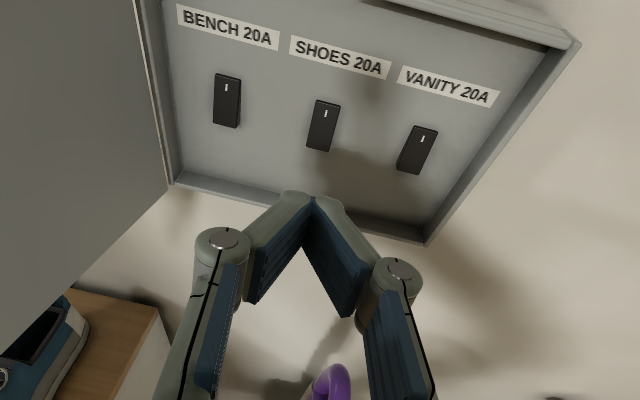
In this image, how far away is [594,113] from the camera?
10.43 inches

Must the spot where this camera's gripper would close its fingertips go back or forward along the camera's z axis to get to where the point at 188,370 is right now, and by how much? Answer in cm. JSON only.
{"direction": "back", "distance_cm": 6.7}

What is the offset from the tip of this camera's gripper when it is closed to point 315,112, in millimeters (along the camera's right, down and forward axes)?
(2, -79, 124)

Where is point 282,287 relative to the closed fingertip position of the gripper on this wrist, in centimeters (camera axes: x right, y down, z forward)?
(-5.7, 13.4, 41.1)

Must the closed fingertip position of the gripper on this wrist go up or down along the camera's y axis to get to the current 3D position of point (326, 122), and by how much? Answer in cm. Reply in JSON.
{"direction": "up", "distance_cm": 7.2}

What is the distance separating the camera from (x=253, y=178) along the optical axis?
316 mm

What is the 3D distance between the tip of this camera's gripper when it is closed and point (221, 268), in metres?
0.049

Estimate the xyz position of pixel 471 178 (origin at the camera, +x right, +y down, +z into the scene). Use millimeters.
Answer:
(120, -17, 257)

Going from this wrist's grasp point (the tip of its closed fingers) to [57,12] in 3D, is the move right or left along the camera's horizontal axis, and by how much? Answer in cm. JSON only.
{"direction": "left", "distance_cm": 11.9}

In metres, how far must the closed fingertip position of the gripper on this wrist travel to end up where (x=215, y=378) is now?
0.071

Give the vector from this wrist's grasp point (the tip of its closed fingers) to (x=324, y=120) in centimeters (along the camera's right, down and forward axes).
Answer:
(0.9, -7.3, 12.7)

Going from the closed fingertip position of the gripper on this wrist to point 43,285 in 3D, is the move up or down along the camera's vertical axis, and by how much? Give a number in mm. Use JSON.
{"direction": "down", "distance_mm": 43}

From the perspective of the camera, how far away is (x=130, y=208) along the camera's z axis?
0.261 meters

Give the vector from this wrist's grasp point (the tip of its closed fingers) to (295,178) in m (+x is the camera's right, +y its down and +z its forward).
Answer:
(-0.018, -0.032, 0.182)

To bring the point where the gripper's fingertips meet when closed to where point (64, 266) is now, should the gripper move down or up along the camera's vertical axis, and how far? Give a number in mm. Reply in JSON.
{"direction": "down", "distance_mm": 33}

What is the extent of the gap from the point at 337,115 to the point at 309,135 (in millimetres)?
28

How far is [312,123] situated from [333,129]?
17mm

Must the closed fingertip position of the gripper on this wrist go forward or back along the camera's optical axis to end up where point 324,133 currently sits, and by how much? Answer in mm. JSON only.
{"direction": "forward", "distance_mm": 133}

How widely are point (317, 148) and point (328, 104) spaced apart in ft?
0.123

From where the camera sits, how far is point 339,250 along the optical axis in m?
0.105
